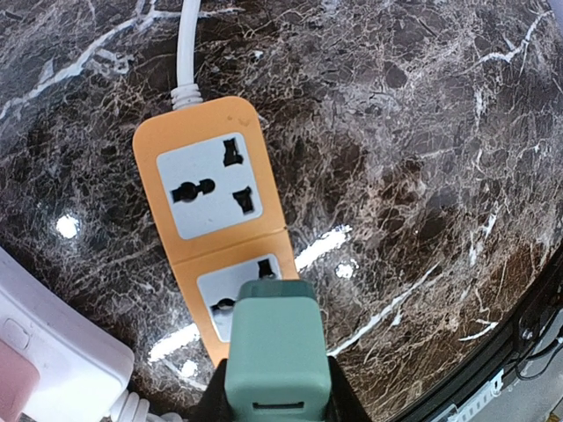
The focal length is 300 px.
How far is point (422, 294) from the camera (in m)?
0.184
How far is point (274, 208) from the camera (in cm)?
11.8
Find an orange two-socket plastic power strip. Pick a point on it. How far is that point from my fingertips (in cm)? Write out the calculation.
Where the fingertips would meet: pixel (281, 371), depth ≈ 9.2 cm
Orange two-socket plastic power strip: pixel (225, 118), depth ≈ 10.7 cm
Ahead = object depth − fingertip depth = 10.7 − 9.2 = 1.5 cm
Right of the fingertips ≈ -2.0 cm
Down from the fingertips ≈ -8.9 cm
Total distance = √(ahead² + right² + down²) = √(1.5² + (-2.0)² + (-8.9)²) = 9.2 cm
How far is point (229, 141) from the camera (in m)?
0.110
